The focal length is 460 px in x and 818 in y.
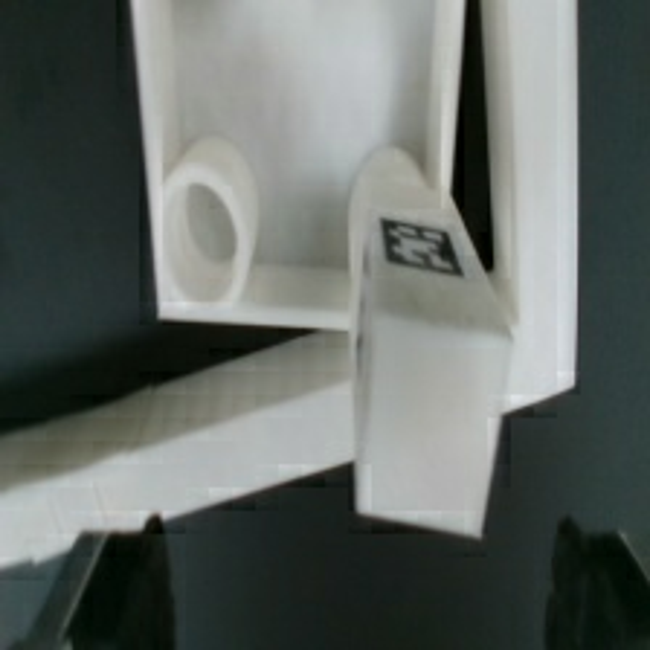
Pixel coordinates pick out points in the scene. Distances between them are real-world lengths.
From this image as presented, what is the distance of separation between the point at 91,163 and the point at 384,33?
11.7 centimetres

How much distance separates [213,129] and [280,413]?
0.07m

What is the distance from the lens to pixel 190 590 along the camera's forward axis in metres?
0.23

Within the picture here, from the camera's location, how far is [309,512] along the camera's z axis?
21.9 centimetres

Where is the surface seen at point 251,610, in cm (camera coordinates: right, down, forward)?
(-4.0, 8.3, 23.2)

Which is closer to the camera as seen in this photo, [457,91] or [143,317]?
[457,91]

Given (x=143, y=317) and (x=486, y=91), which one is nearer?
(x=486, y=91)

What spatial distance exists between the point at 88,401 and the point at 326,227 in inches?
4.57

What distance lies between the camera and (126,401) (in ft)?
0.67

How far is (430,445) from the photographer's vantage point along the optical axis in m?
0.10

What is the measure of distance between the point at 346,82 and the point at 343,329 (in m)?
0.05

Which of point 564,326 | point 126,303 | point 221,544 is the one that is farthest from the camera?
point 221,544

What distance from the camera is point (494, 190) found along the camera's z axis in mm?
175

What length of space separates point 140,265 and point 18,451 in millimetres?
74

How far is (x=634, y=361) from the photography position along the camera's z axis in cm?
19.8

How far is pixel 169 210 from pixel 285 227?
4.6 cm

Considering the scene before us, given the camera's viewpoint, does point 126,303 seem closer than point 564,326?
No

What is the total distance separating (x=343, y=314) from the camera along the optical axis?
0.571 feet

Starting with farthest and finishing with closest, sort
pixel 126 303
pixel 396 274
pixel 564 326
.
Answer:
pixel 126 303, pixel 564 326, pixel 396 274

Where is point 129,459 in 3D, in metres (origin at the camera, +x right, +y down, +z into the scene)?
(-0.079, 0.031, 0.182)

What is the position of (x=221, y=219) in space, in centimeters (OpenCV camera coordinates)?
(-4.2, -2.2, 17.7)

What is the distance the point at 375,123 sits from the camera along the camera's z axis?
176 millimetres

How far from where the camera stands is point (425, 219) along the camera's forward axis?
0.450 ft
